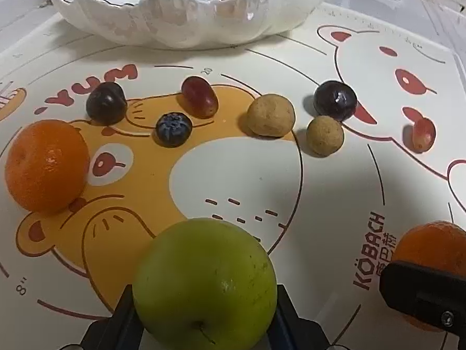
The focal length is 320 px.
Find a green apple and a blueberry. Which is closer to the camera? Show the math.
Green apple: pixel (203, 288), depth: about 8.8 cm
Blueberry: pixel (174, 127), depth: about 17.7 cm
Depths: 8.8 < 17.7
Answer: green apple
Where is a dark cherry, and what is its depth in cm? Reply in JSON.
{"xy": [334, 99], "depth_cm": 18.3}
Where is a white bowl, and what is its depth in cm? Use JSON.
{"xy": [188, 3], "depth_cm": 17.6}
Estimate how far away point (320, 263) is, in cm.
14.1
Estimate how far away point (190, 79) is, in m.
0.198
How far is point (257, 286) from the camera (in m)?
0.093
